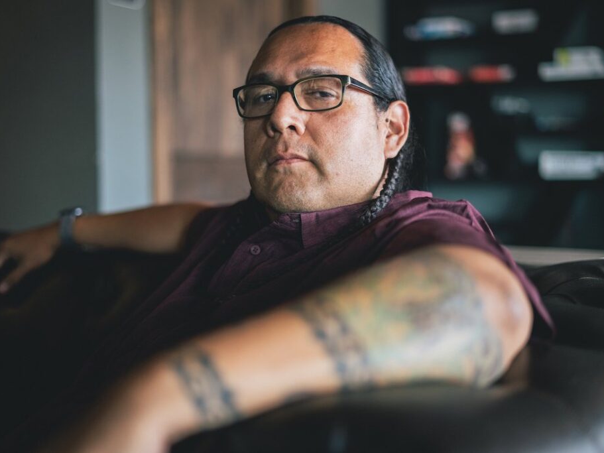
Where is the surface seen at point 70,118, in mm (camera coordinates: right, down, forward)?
(-1191, -556, 3255)

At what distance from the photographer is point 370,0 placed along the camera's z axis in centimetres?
491

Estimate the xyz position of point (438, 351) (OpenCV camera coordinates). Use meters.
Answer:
(0.14, 0.13, 0.65)

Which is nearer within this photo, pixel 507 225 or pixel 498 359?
pixel 498 359

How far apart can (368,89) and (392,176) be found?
0.17 m

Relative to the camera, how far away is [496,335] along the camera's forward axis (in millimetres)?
682

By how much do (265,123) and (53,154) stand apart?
249 cm

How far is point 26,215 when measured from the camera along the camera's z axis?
3.50m

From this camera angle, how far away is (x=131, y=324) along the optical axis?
1231mm

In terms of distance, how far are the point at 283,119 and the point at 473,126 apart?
3.97m

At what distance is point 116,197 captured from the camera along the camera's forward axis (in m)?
3.29

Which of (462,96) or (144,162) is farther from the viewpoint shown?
(462,96)

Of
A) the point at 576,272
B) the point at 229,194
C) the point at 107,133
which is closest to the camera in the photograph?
the point at 576,272

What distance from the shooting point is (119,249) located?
5.17 ft

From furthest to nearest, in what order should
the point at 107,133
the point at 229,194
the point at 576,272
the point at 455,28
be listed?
1. the point at 455,28
2. the point at 229,194
3. the point at 107,133
4. the point at 576,272

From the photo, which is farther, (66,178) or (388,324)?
(66,178)

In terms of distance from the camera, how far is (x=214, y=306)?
1.14 meters

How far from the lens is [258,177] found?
1.21 m

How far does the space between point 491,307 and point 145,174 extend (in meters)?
2.98

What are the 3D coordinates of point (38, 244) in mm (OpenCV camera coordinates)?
(-657, 45, 1577)

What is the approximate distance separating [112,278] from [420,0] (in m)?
4.10

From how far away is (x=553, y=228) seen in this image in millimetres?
4579

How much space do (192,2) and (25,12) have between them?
903 millimetres
